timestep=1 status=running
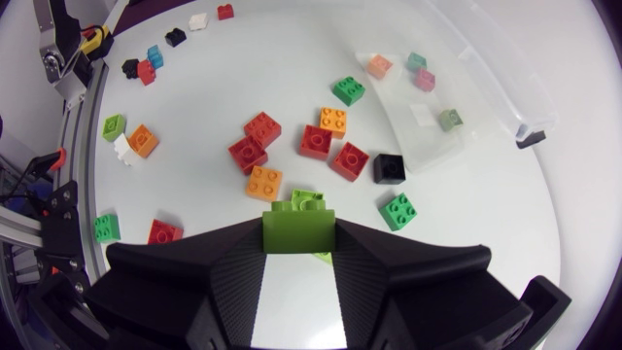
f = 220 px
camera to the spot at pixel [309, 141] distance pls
252 mm.
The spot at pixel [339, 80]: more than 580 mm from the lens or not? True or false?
False.
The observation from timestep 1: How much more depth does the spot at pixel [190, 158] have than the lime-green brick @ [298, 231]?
153 mm.
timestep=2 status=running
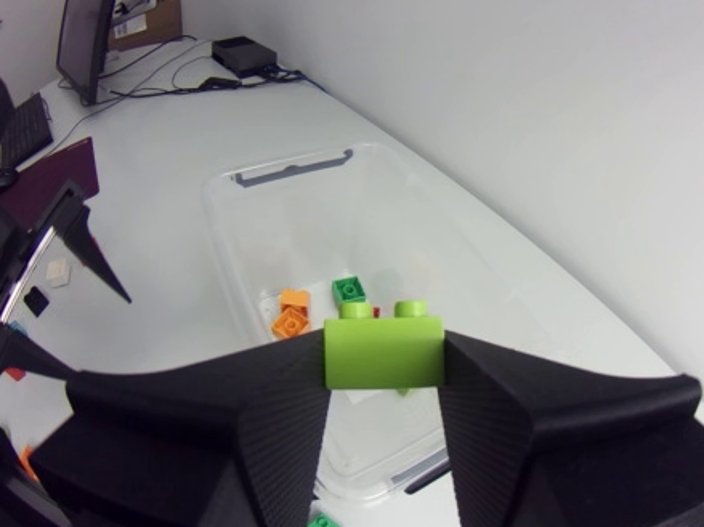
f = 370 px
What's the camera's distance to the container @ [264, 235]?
370 mm.
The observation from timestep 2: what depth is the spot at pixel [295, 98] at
791 mm.
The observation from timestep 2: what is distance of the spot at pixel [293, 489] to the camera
66 mm.
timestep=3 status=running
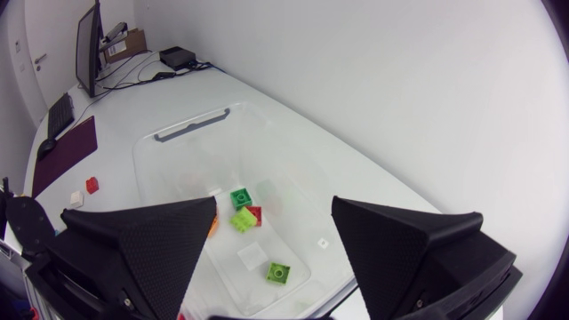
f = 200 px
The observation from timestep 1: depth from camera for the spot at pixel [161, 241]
189 mm.
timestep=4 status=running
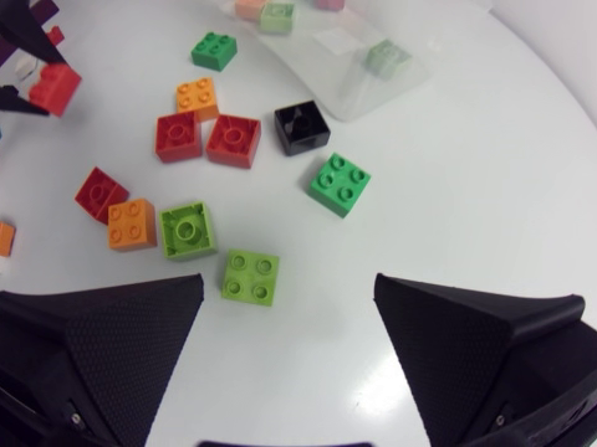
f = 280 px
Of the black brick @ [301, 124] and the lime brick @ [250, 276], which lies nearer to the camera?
The lime brick.
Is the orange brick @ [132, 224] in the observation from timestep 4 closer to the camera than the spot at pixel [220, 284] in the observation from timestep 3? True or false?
True.
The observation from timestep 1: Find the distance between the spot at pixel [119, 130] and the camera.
233 mm.
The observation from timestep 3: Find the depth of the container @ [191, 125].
277 mm.
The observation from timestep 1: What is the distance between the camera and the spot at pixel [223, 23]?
354 mm.
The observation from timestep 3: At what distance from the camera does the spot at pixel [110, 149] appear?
435 mm.
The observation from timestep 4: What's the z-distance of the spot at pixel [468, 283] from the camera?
195 mm.
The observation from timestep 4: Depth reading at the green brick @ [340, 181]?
187 mm.
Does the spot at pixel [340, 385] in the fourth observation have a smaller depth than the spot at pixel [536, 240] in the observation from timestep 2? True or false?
True.
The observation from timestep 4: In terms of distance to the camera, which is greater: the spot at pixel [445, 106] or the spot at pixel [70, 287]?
The spot at pixel [445, 106].
